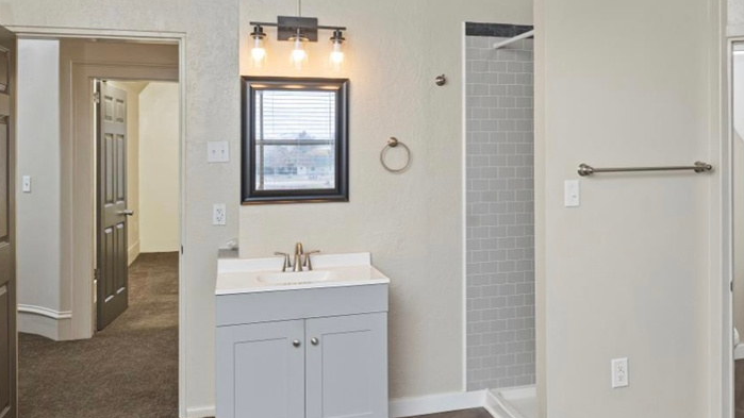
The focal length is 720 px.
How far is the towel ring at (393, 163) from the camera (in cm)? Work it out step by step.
Endpoints: (394, 136), (394, 174)
Real size ≈ 20.1 cm
Apparent size = 174 - 136 = 38 px
Depth = focal length * real size / apparent size = 720 * 20.1 / 38 = 380.8 cm
